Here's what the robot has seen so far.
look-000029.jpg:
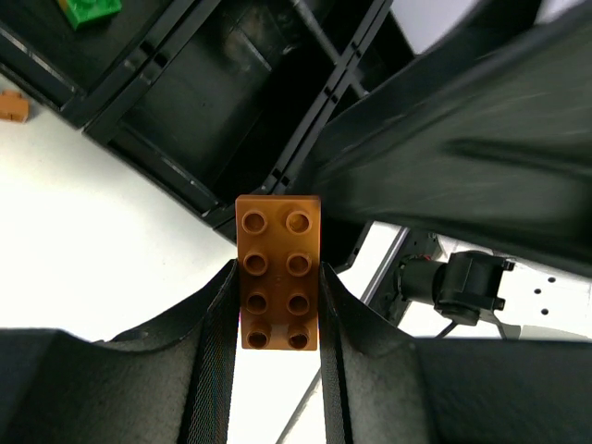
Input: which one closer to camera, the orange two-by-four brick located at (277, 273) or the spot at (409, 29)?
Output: The nearer one is the orange two-by-four brick located at (277, 273).
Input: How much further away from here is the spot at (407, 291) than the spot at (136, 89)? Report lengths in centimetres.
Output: Something like 29.4 centimeters.
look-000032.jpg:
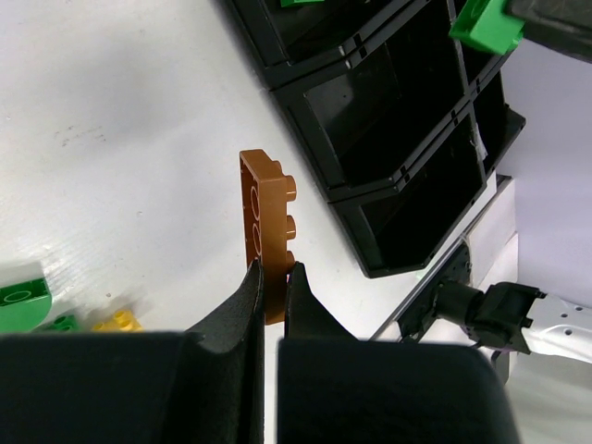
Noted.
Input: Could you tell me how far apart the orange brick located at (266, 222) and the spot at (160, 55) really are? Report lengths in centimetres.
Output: Somewhere around 19.3 centimeters.
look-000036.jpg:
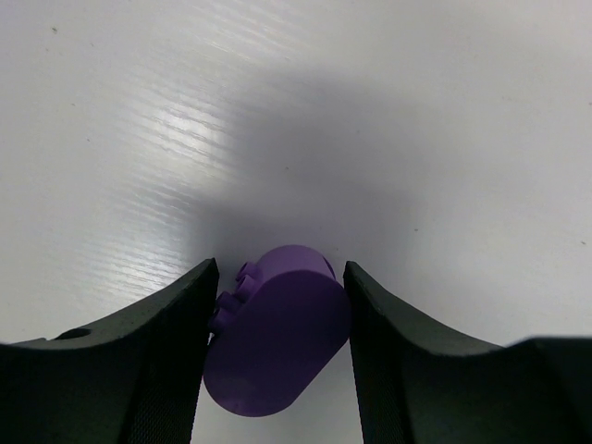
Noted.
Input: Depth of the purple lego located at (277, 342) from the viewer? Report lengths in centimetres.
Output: It's 12.6 centimeters away.
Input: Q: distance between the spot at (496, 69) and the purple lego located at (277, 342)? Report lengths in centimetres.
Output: Roughly 13.9 centimeters in a straight line.
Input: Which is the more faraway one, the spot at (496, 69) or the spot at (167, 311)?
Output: the spot at (496, 69)
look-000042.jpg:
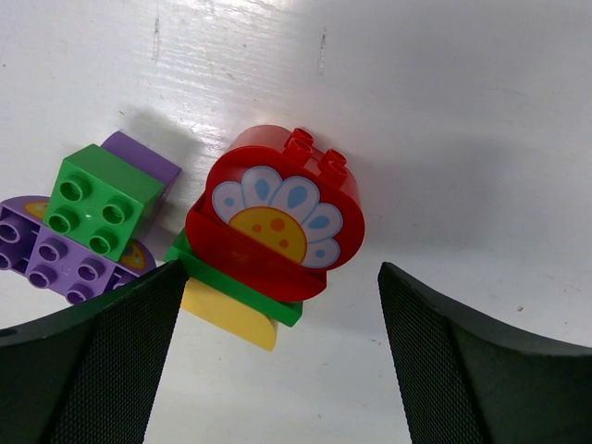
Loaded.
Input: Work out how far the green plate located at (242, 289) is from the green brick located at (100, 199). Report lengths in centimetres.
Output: 6.5 centimeters
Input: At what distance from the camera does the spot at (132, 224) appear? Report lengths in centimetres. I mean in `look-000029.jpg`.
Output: It's roughly 29.1 centimeters from the lens.
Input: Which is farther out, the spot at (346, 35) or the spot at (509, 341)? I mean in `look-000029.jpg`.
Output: The spot at (346, 35) is further away.
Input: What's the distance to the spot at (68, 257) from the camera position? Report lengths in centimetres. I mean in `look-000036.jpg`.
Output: 14.6 centimeters from the camera.
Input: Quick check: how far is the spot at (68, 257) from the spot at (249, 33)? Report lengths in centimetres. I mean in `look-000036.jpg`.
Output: Best guess: 11.4 centimeters.
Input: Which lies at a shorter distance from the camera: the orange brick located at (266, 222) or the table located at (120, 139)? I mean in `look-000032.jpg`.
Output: That would be the orange brick.
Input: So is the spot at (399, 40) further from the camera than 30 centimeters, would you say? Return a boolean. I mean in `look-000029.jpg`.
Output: True
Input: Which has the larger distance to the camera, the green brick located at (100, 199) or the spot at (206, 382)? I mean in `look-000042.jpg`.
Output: Looks like the spot at (206, 382).
